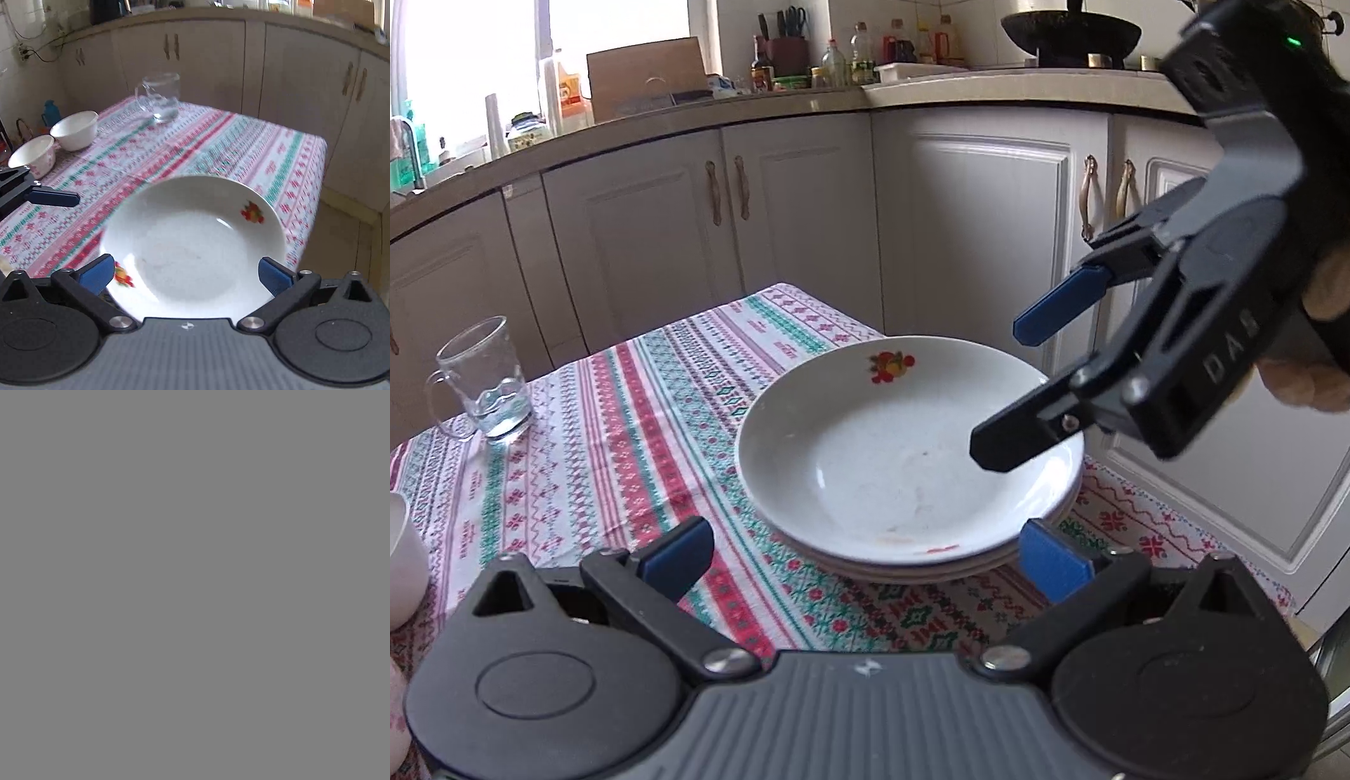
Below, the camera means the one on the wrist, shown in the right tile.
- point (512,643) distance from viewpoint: 46mm
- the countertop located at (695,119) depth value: 777mm
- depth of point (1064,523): 232mm
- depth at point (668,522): 255mm
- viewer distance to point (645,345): 467mm
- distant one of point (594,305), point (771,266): Point (771,266)
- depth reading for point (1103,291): 207mm
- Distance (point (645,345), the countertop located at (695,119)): 584mm
